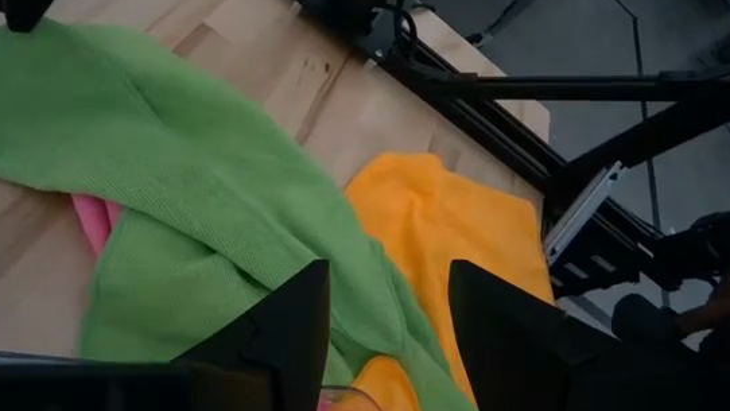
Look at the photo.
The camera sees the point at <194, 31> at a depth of 0.412 meters.
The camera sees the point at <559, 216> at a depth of 0.588 meters.
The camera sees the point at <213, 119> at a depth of 0.359 meters.
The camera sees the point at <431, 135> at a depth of 0.541 meters.
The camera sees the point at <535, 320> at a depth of 0.072 meters.
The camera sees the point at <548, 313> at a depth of 0.076 meters.
